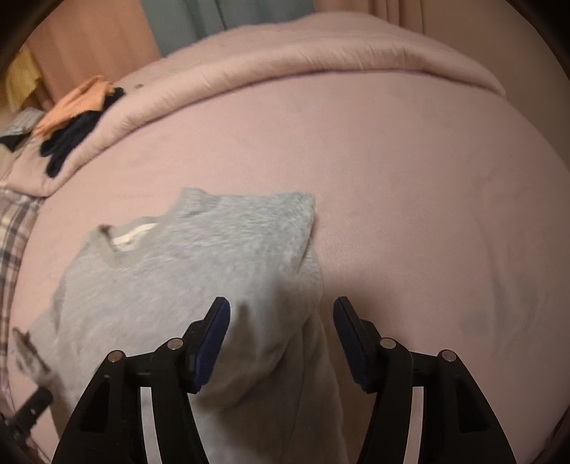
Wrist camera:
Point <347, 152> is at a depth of 22 centimetres.
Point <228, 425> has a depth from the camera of 10 centimetres.
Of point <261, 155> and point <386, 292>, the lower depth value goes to point <386, 292>.
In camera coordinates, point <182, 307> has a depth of 16 centimetres.
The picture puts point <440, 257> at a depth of 15 centimetres.
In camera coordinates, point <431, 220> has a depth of 17 centimetres.
